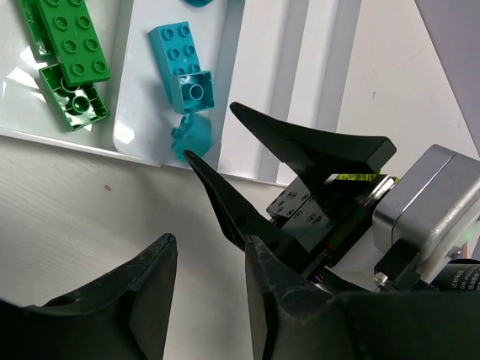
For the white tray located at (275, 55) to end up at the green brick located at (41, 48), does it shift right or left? left
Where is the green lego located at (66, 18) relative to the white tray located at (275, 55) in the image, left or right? left
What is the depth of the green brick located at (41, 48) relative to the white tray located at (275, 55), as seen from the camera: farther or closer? closer
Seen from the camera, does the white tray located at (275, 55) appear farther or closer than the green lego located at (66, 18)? farther
